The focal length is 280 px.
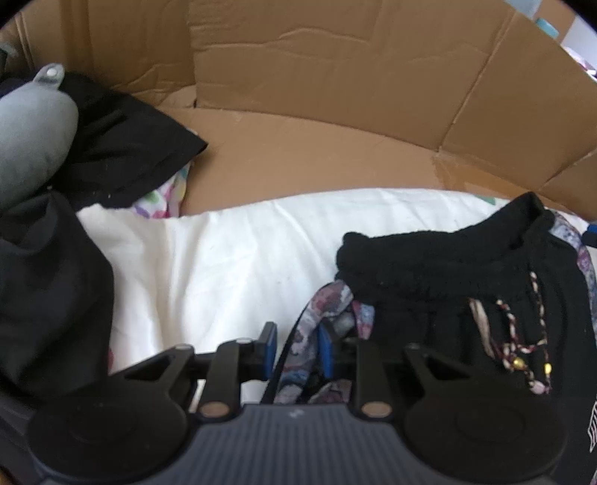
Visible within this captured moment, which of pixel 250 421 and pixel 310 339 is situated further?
pixel 310 339

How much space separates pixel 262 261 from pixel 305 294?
35mm

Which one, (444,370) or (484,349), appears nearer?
(444,370)

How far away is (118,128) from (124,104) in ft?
0.136

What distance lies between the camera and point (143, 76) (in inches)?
8.97

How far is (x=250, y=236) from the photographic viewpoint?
0.180 meters

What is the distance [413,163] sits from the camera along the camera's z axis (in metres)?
0.261

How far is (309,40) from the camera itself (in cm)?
18.4

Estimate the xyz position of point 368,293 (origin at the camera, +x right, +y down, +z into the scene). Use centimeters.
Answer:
(4.2, 2.1, 15.2)

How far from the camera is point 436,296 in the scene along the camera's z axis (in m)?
0.153

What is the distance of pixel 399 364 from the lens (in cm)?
8.1

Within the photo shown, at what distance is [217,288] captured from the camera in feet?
0.528

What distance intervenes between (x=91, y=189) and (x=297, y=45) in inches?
8.08

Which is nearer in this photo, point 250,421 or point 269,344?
point 250,421

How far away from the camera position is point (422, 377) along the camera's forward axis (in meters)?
0.068

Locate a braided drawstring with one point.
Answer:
[512,331]

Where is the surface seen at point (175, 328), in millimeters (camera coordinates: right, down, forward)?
(-70, 41, 144)

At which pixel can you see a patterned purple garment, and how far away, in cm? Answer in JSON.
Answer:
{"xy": [328, 309], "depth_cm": 14.4}

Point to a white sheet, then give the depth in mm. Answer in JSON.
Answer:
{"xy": [231, 261], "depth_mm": 170}

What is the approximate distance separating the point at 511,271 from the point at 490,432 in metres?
0.181
